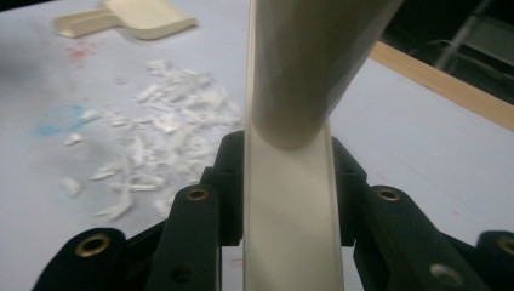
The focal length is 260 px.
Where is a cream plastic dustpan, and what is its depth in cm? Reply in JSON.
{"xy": [150, 18], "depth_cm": 44.0}
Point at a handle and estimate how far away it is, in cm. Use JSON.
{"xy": [79, 24], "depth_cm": 38.5}
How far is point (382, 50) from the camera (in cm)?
45.4
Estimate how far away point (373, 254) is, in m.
0.066
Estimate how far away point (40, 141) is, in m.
0.272
